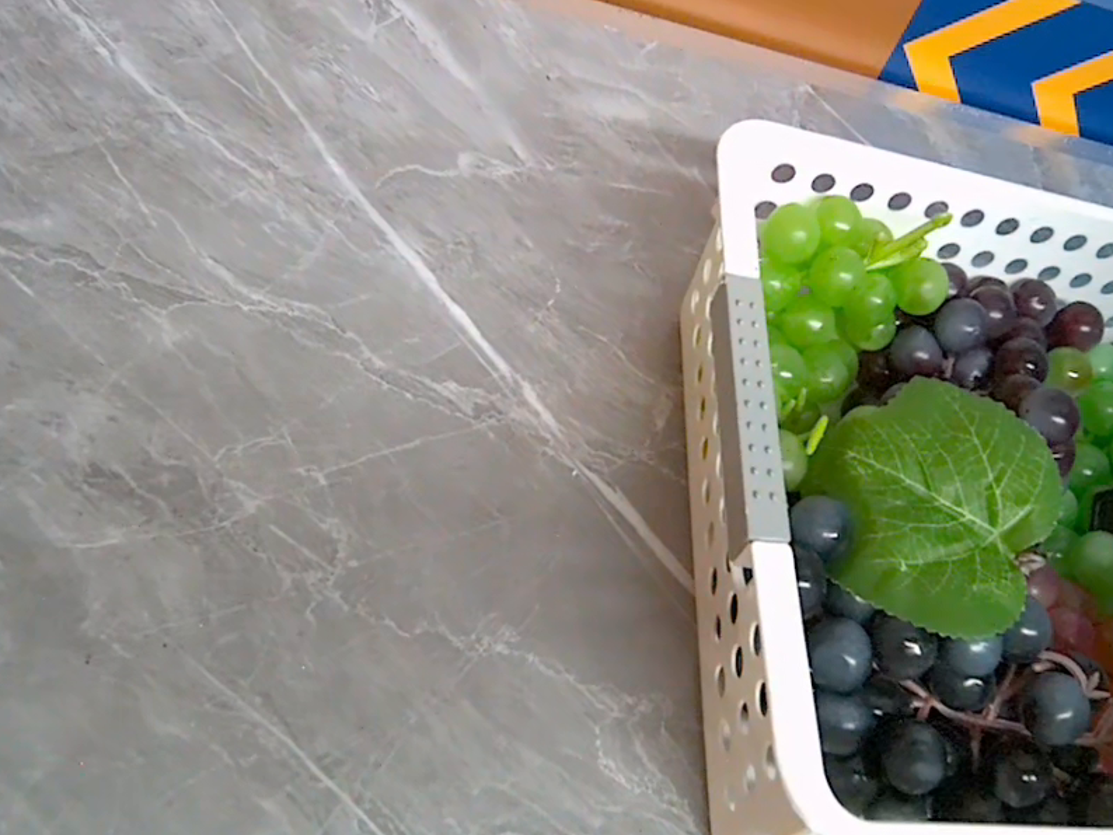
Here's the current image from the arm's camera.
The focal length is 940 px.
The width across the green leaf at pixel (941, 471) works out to 0.067m.
